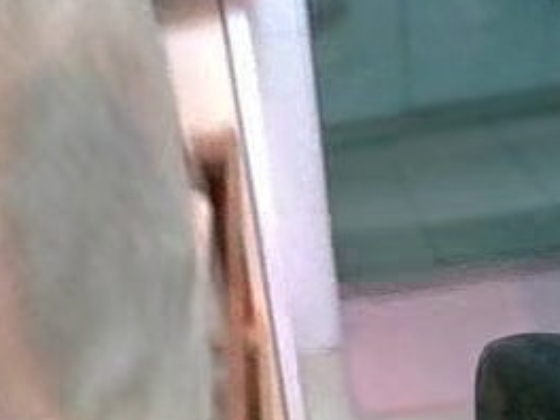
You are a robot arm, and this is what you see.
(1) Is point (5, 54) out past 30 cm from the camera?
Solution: no
